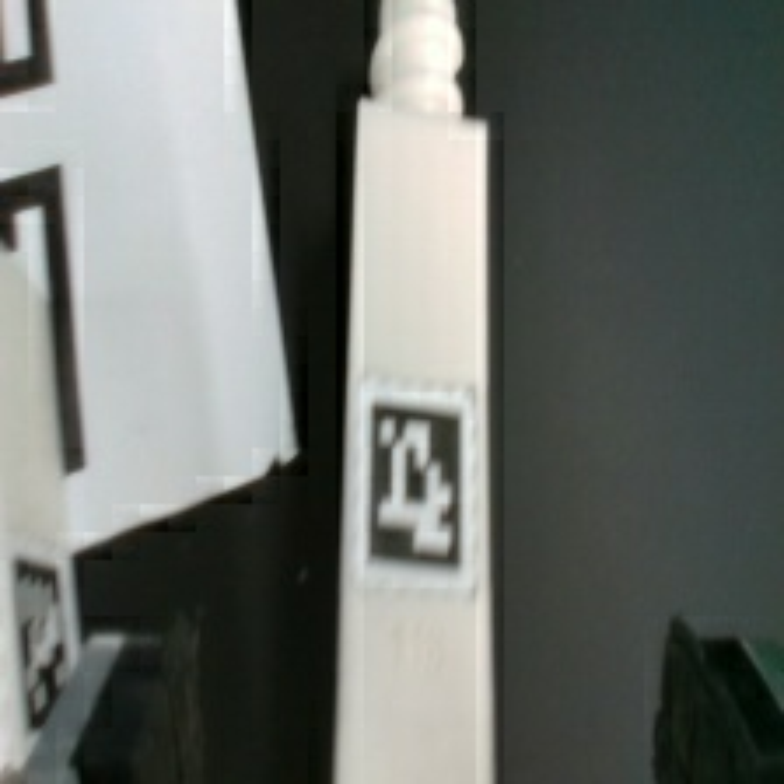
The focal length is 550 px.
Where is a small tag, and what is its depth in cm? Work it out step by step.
Position in the image: (414, 509)
Edges: (362, 483), (474, 483)
Size in the image = 474 − 362 = 112 px
True size ≈ 2.4 cm
Distance = focal length × true size / size in the image = 550 × 2.4 / 112 = 11.8 cm
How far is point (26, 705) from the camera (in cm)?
10.7
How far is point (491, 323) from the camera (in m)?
0.158
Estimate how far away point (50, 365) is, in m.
0.140
